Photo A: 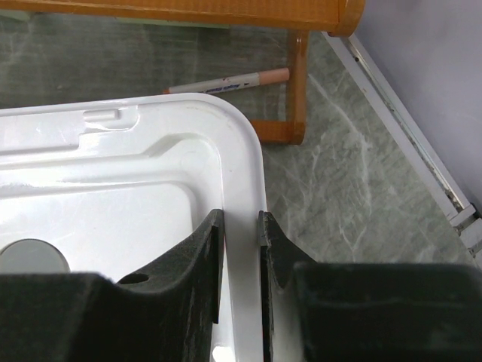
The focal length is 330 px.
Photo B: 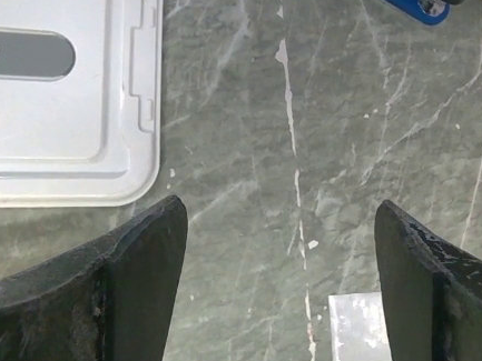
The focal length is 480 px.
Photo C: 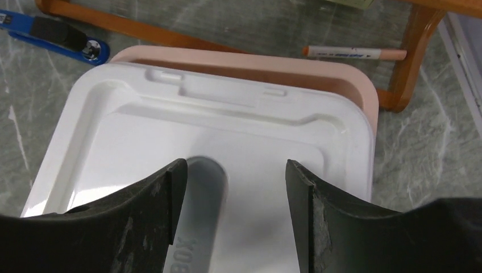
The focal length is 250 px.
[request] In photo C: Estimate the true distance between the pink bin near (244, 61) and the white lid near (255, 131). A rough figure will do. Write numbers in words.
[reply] Six centimetres.
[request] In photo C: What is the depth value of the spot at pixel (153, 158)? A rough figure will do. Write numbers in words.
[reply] Sixteen centimetres.
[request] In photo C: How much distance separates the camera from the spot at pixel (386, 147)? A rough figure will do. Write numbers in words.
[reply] Thirty-two centimetres.
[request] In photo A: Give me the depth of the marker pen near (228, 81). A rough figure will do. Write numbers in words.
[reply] Thirty-one centimetres.
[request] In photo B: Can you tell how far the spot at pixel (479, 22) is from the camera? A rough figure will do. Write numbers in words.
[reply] Forty-four centimetres.
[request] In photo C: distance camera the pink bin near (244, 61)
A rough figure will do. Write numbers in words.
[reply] Nineteen centimetres.
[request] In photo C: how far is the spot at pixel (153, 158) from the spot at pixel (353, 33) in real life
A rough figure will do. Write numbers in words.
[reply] Thirty centimetres.
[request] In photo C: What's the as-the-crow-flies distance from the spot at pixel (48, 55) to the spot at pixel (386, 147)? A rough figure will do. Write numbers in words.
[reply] Forty-nine centimetres.
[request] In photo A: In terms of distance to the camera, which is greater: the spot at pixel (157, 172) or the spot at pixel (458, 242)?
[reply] The spot at pixel (458, 242).
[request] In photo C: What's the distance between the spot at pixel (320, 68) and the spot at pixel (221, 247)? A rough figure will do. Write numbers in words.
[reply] Fourteen centimetres.
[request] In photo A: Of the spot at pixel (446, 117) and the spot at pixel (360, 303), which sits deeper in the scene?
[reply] The spot at pixel (446, 117).
